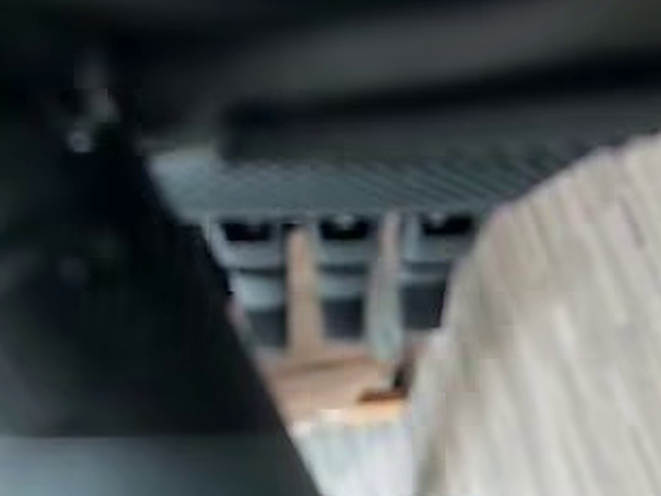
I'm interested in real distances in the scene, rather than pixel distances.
Q: Measure how far pixel (640,315) and pixel (495,191) are from each other.
A: 111 cm
Q: Looking at this photo, would you say pixel (300,140) is nearer to the camera than pixel (592,416)?
A: yes
Q: From the camera, how far is pixel (495,191)?
A: 8 cm
Q: Give me the depth of pixel (233,461).
A: 6 cm
Q: How far is pixel (592,416) away from pixel (300,140)?
A: 125 cm
Q: Pixel (649,169) or pixel (368,174): which one is nearer the camera?
A: pixel (368,174)
Q: Next, the distance between pixel (233,461) and pixel (649,169).
A: 114 cm
Q: Tell me if pixel (640,315) is nearer to the camera than 66 cm.
A: no
